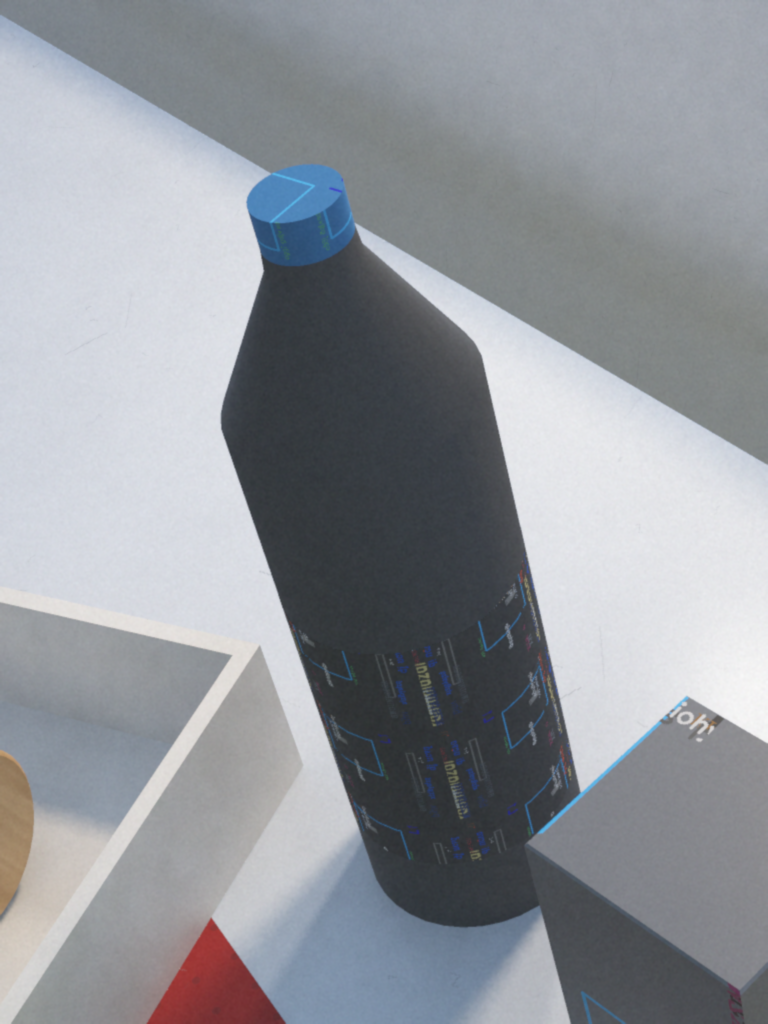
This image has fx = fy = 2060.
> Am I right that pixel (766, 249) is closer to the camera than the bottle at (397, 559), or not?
no
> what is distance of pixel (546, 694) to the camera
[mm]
approximately 744 mm
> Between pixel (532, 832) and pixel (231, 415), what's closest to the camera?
pixel (231, 415)
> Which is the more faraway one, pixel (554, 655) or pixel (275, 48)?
pixel (275, 48)
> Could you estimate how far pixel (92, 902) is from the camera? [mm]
approximately 742 mm
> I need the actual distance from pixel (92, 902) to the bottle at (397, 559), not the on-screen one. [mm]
approximately 186 mm
